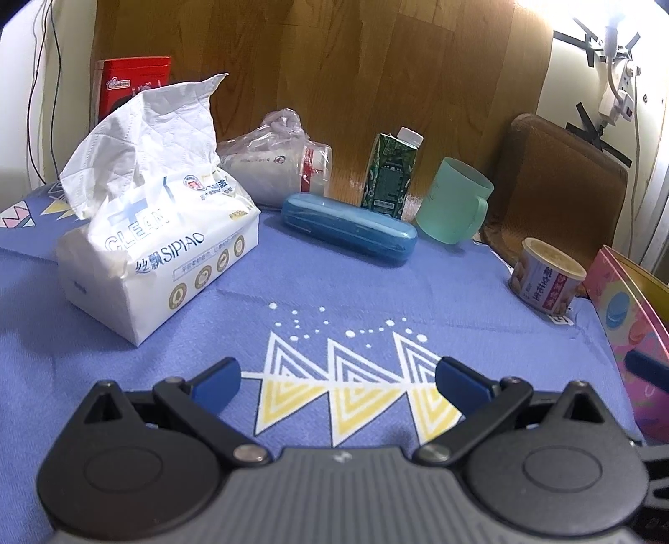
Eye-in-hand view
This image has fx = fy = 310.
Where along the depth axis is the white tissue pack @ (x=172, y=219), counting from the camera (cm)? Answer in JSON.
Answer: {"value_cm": 17.0}
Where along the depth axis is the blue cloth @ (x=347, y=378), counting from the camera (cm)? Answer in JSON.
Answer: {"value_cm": 17.2}
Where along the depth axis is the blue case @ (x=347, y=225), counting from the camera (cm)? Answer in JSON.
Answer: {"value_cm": 30.0}
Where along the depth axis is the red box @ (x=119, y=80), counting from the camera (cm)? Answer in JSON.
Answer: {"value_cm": 21.6}
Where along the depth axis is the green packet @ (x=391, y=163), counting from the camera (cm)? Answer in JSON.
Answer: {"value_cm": 31.0}
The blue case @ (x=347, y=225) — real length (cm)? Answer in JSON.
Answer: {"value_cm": 14.1}
